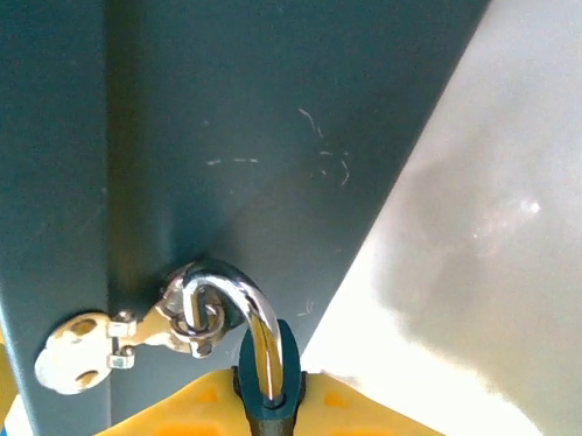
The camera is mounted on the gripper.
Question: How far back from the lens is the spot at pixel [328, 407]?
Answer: 7.6 cm

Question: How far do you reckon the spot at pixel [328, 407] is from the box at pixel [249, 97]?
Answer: 5.1 cm

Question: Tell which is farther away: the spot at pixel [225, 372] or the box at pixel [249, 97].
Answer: the spot at pixel [225, 372]

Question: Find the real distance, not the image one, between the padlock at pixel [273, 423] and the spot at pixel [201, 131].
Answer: 4.6 cm

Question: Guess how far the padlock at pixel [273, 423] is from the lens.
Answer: 7.1 cm

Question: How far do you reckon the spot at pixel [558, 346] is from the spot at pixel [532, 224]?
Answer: 2.1 cm

